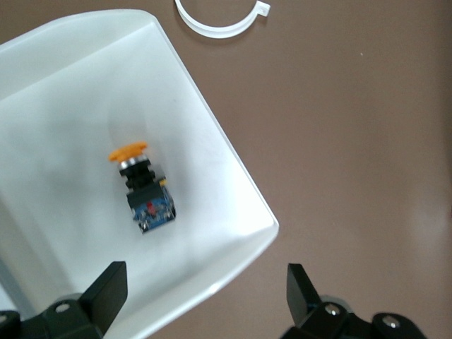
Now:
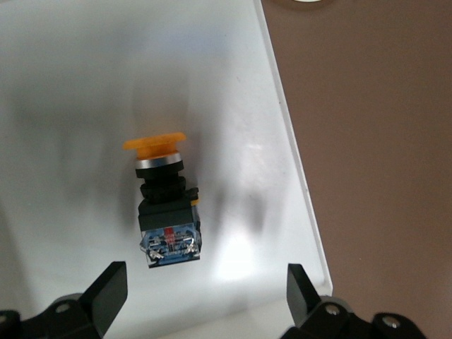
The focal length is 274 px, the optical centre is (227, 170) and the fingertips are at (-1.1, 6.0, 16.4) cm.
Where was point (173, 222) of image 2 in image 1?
[150, 198]
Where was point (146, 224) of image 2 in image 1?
[133, 204]
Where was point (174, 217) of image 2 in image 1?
[151, 194]
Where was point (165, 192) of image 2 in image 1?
[141, 179]
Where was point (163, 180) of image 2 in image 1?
[138, 173]
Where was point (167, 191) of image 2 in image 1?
[141, 178]
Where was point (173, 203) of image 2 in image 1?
[148, 186]
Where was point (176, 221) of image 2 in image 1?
[153, 197]
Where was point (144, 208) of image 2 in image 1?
[130, 194]
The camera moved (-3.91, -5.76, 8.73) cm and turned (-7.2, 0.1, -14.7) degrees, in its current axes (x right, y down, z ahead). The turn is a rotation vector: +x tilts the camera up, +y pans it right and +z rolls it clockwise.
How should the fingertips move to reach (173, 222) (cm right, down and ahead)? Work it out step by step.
Match in image 1: (150, 198)
Lens distortion: small
With the camera's turn undone = (150, 198) rotated by (7.2, -0.1, 14.7) degrees = (149, 143)
Disparity in y = 143 - 222 = -79 px
Pixels from centre = 143 - 170 = -27 px
Depth = (focal length × move down - pixels from centre × move ahead) / disparity = (274 × (-5.76) - (-27) × 8.73) / (-79) = (-1578.24 - (-235.71)) / (-79) = -1342.53 / (-79) = 17.0 cm
Right of the camera = (x - centre x) × depth / focal length = (173 - 227) × 17.0 / 274 = -3.4 cm
Down from the camera = (y - centre y) × depth / focal length = (222 - 170) × 17.0 / 274 = 3.2 cm
Offset = (right, down, depth) - fingertips = (-3.4, 3.2, 17.0) - (-1.1, 6.0, 16.4) = (-2.3, -2.8, 0.6) cm
Between the fingers? no
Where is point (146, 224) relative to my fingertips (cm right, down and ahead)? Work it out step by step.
Match in image 1: (133, 204)
Lens distortion: small
With the camera's turn undone = (133, 204) rotated by (7.2, -0.1, 14.7) degrees = (132, 145)
Disparity in y = 145 - 224 = -79 px
Pixels from centre = 145 - 170 = -25 px
Depth = (focal length × move down - pixels from centre × move ahead) / disparity = (274 × (-5.76) - (-25) × 8.73) / (-79) = (-1578.24 - (-218.25)) / (-79) = -1359.99 / (-79) = 17.2 cm
Right of the camera = (x - centre x) × depth / focal length = (146 - 227) × 17.2 / 274 = -5.1 cm
Down from the camera = (y - centre y) × depth / focal length = (224 - 170) × 17.2 / 274 = 3.4 cm
Offset = (right, down, depth) - fingertips = (-5.1, 3.4, 17.2) - (-1.1, 6.0, 16.4) = (-4.0, -2.6, 0.8) cm
Between the fingers? no
